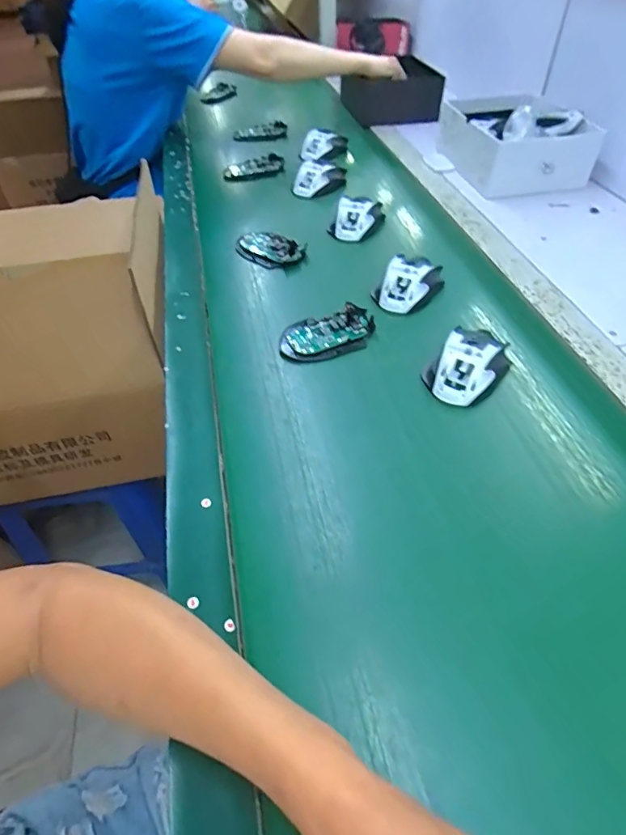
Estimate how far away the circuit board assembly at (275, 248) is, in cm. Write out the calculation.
Edge pixels: (238, 238), (302, 261)
Real span ≈ 10.0 cm
Apparent span = √((302 − 238)² + (261 − 238)²) = 68 px
Focal length ≈ 470 px
Depth = focal length × real span / apparent span = 470 × 10.0 / 68 = 69.1 cm
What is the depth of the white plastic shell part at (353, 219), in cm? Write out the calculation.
Edge pixels: (333, 219), (384, 219)
Real span ≈ 7.9 cm
Apparent span = 384 − 333 = 51 px
Depth = focal length × real span / apparent span = 470 × 7.9 / 51 = 72.8 cm
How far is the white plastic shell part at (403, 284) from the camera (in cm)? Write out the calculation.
Edge pixels: (424, 257), (394, 315)
Real span ≈ 8.3 cm
Apparent span = √((424 − 394)² + (315 − 257)²) = 65 px
Depth = focal length × real span / apparent span = 470 × 8.3 / 65 = 60.0 cm
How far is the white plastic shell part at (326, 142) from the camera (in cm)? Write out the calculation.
Edge pixels: (302, 145), (347, 145)
Real span ≈ 9.1 cm
Apparent span = 347 − 302 = 45 px
Depth = focal length × real span / apparent span = 470 × 9.1 / 45 = 95.0 cm
